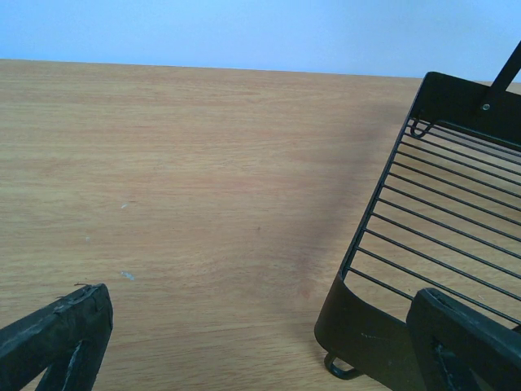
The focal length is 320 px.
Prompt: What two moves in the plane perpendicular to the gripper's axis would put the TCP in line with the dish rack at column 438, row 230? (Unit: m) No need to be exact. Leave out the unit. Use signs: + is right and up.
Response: (0.14, -0.06)

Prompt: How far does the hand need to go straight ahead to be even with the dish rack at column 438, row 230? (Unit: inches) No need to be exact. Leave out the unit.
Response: 6

